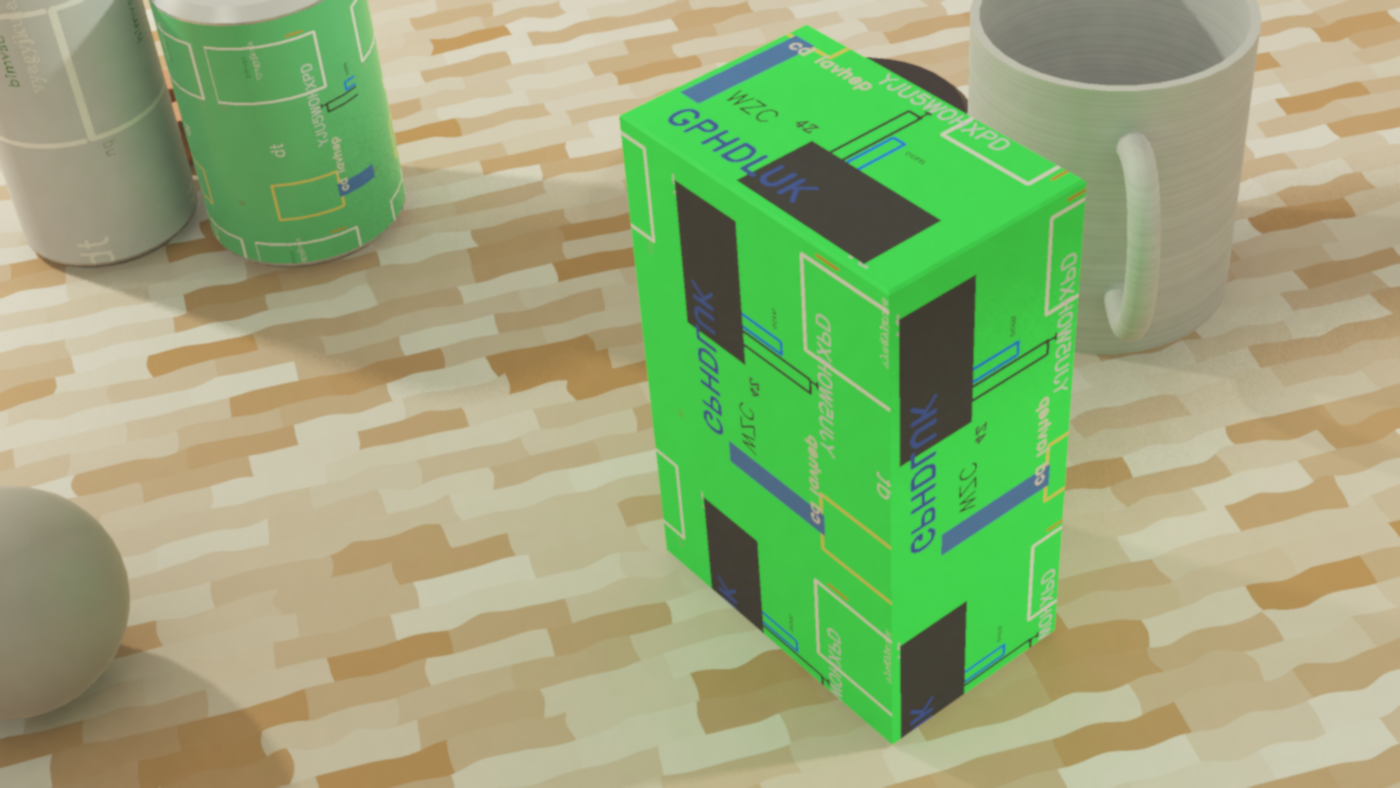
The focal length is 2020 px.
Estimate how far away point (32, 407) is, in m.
0.698
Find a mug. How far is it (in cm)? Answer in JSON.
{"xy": [1130, 143], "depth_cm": 61.6}
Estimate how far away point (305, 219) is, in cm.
73.1
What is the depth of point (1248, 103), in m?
0.647
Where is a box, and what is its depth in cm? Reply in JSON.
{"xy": [857, 366], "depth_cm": 48.3}
